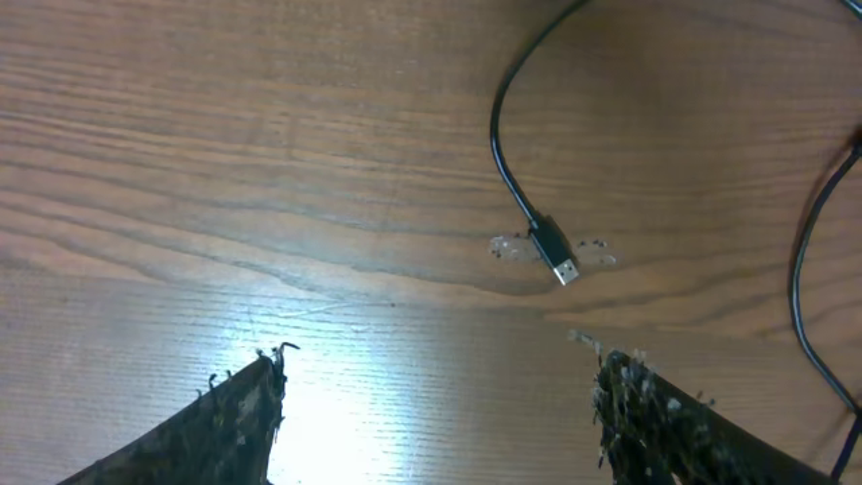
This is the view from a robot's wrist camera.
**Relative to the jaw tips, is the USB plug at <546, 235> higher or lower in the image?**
In the image, the USB plug at <546, 235> appears higher than the jaw tips.

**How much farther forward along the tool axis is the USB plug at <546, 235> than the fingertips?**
In the gripper's forward direction, the gap from the tips to the USB plug at <546, 235> measures 17.6 cm.

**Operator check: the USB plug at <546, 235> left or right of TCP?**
Compared with the jaws, the USB plug at <546, 235> is off to the right.

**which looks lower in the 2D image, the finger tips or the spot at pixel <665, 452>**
The spot at pixel <665, 452> is lower in the 2D image.

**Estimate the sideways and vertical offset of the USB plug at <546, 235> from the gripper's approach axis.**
The sideways and vertical offset from the gripper's axis to the USB plug at <546, 235> is 7.3 cm to the right and 3.8 cm down.

